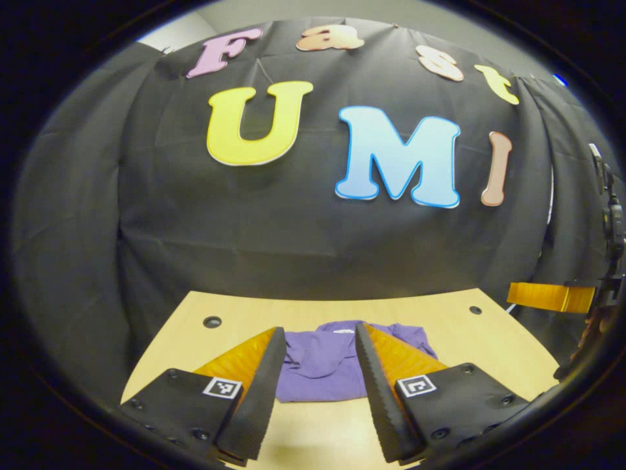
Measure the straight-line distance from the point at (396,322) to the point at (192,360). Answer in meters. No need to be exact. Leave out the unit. 0.61
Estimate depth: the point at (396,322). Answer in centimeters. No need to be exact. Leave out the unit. 56
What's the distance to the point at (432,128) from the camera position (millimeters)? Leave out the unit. 466
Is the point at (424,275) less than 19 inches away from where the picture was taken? no
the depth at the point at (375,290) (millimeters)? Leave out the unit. 682
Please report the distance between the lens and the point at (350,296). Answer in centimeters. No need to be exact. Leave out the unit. 69
